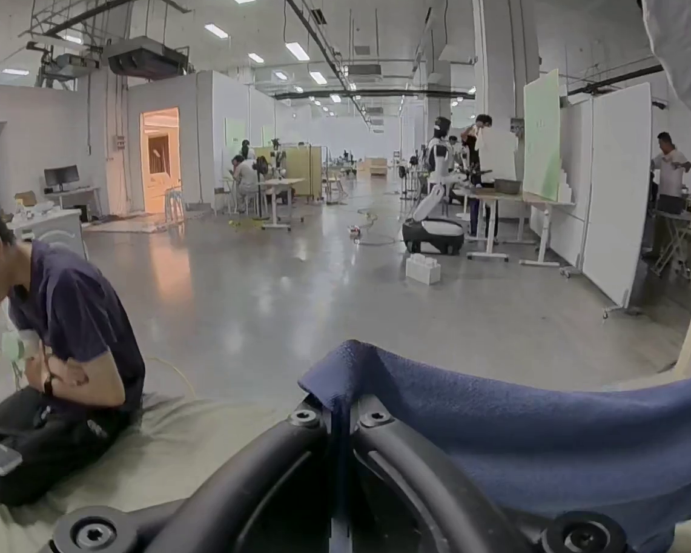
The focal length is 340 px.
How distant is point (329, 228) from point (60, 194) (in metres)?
5.143

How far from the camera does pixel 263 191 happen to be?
18.449ft

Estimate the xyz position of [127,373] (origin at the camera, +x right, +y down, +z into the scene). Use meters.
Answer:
(-0.529, 0.248, 0.719)

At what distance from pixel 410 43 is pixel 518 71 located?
2741mm

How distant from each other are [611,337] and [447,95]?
5653mm

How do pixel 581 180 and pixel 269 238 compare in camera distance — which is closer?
pixel 581 180

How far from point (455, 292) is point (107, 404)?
2.643 meters

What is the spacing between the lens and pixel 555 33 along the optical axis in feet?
14.935

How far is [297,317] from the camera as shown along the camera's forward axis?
2.517 metres

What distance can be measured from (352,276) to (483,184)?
192.8 cm

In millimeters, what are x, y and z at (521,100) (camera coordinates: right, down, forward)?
(2893, -2791, 4644)

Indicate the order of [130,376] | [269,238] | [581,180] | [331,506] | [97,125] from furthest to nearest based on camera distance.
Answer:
[97,125] > [269,238] > [581,180] > [130,376] > [331,506]

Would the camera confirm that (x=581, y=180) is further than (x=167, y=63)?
No

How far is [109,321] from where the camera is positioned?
0.668 m

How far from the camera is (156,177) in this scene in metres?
6.265

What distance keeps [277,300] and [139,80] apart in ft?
21.185

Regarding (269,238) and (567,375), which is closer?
(567,375)

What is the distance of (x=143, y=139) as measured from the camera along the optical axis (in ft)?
19.506

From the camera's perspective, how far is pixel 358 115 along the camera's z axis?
6.440 metres

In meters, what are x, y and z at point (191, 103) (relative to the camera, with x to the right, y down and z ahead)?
(-3.031, -3.334, 5.721)

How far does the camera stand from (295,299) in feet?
9.272

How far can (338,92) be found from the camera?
6347 mm

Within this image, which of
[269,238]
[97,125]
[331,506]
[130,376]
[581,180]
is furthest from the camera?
[97,125]
